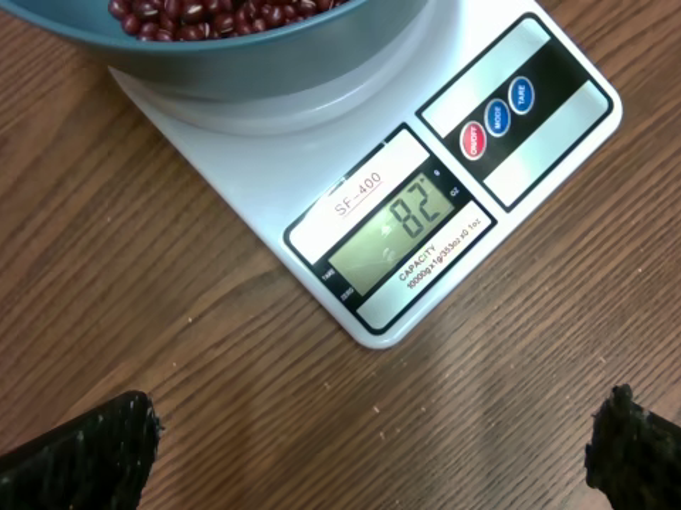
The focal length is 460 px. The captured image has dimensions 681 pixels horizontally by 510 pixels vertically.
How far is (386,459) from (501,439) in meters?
0.048

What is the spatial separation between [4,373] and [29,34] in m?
0.154

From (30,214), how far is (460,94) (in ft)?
0.633

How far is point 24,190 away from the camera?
8.51 inches

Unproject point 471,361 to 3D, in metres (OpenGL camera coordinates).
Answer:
(0.055, -0.045, -0.189)

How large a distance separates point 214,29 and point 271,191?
0.219ft

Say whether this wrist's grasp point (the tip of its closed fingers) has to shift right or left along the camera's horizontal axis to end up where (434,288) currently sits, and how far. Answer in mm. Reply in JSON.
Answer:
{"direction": "right", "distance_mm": 29}

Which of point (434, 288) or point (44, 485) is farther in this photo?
point (434, 288)

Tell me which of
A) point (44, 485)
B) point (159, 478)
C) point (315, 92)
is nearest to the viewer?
point (44, 485)

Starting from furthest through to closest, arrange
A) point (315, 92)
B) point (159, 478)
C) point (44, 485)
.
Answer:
point (159, 478)
point (315, 92)
point (44, 485)

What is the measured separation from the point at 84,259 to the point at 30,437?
0.075m

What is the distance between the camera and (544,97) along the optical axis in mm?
184

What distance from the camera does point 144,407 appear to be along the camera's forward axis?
0.311ft

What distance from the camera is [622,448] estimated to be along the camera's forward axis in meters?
0.081

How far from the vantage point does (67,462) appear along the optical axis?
0.240ft

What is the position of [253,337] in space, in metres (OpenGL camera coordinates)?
(-0.036, -0.035, -0.198)

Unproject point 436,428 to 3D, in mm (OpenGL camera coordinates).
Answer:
(40, -71, -186)

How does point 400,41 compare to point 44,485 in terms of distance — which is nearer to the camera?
point 44,485

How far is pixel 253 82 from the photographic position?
0.136m

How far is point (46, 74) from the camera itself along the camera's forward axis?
0.733 feet

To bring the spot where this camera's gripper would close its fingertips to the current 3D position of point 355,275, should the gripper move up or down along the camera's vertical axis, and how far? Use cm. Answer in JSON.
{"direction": "up", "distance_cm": 2.6}

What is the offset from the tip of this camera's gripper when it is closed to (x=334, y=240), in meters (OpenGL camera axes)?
(-0.010, 0.040, -0.086)

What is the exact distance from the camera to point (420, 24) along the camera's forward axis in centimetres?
17.8

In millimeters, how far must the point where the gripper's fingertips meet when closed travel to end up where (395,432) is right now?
101

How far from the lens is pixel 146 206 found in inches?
8.27

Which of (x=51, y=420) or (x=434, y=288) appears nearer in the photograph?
(x=434, y=288)

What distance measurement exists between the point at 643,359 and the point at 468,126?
12.2cm
